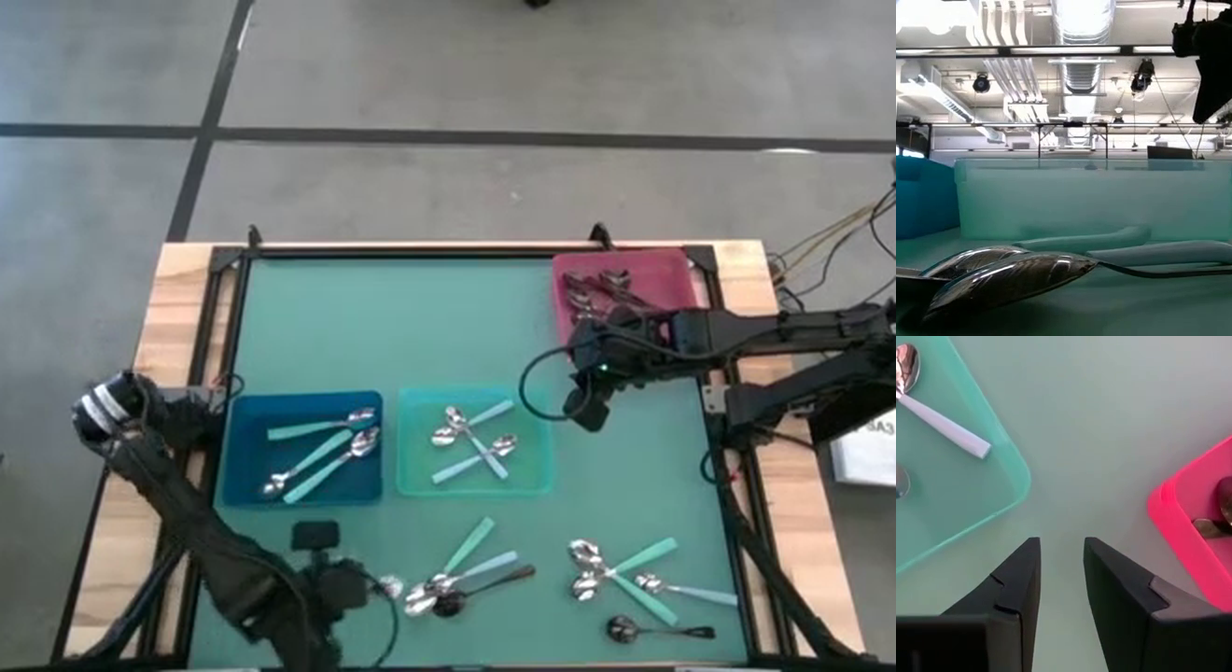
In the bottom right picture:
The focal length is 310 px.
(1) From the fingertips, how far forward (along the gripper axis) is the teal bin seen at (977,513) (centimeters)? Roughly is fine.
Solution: 14 cm
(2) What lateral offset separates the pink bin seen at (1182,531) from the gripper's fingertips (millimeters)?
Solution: 91 mm right
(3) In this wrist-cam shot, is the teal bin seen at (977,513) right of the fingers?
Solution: No
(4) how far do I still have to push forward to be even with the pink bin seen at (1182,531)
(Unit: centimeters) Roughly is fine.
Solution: 10 cm
